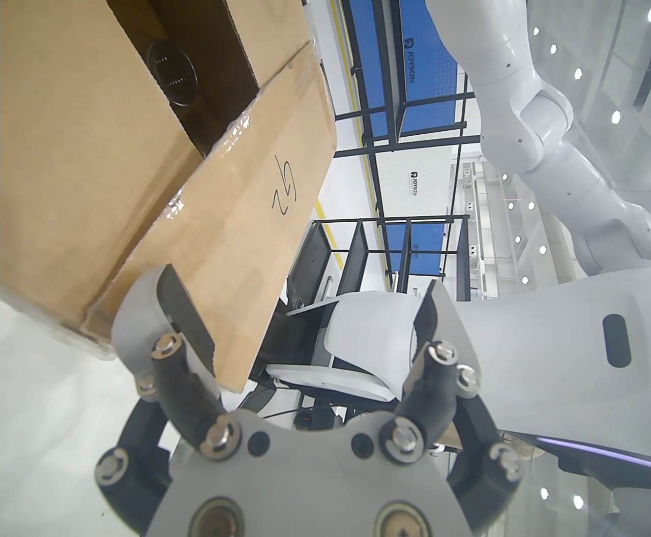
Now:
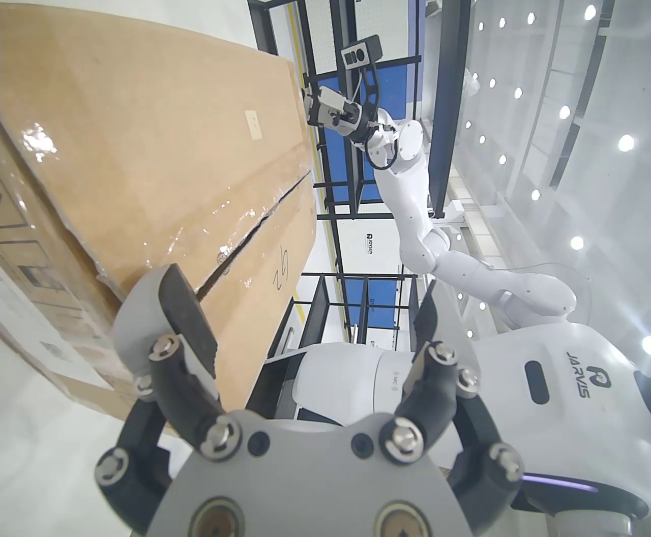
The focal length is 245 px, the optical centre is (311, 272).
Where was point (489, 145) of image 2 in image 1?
[562, 56]
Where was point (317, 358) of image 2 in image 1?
[350, 307]
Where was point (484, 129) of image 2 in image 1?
[555, 37]
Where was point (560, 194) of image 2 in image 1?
[644, 116]
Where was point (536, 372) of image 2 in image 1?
[617, 328]
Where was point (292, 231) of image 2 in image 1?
[303, 153]
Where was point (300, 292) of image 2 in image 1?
[337, 240]
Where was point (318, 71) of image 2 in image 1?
out of view
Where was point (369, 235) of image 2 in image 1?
[414, 173]
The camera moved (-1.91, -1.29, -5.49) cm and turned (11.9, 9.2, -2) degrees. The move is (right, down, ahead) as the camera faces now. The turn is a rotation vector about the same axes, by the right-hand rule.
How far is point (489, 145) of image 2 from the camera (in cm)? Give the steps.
In image 1: (562, 56)
Lens distortion: too large to triangulate
Estimated depth ~ 480.0 cm
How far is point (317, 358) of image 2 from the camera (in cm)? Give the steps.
In image 1: (350, 307)
Lens distortion: small
With the camera's turn undone = (350, 307) rotated by (-11.9, -9.2, 2) degrees = (309, 361)
Shift in x = 309 - 317 = -8 px, too small to triangulate
Estimated depth ~ 60.2 cm
